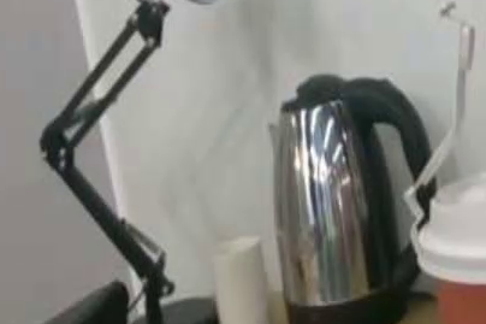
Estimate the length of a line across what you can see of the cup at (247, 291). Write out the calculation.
Actual size ≈ 6.7 cm
Edges: (215, 295), (268, 289)
Size in the image = √((268 - 215)² + (295 - 289)²) = 53 px
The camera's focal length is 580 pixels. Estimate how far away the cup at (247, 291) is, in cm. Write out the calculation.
Depth = focal length · actual size / size in the image = 580 · 6.7 / 53 = 73.3 cm
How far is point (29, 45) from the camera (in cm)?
109.4
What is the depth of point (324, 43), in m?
0.795
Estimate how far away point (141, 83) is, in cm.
106.8
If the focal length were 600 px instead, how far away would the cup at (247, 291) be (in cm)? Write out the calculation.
Depth = focal length · actual size / size in the image = 600 · 6.7 / 53 = 75.8 cm
